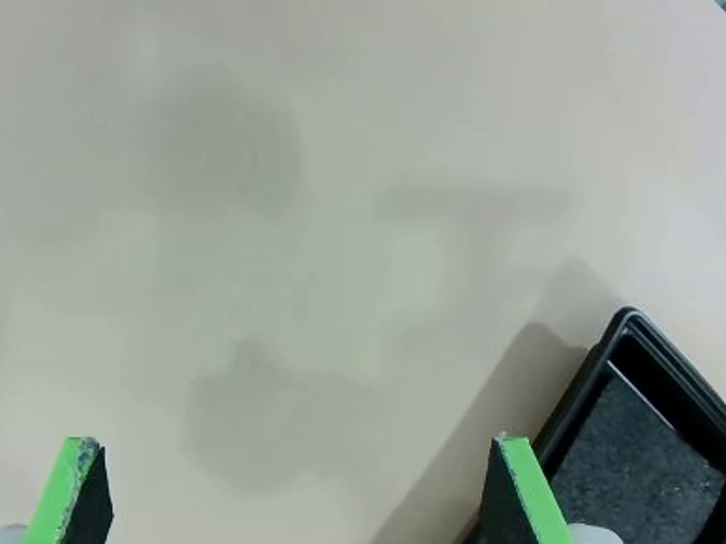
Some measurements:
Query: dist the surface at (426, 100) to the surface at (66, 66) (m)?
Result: 0.152 meters
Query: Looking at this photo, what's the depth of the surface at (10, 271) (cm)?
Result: 23.1 centimeters
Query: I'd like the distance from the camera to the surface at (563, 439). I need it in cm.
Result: 27.3 centimeters
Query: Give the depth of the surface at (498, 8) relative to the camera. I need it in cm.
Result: 30.1 centimeters
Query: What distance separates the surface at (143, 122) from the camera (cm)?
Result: 25.0 centimeters
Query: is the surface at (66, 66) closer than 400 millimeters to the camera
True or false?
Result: True
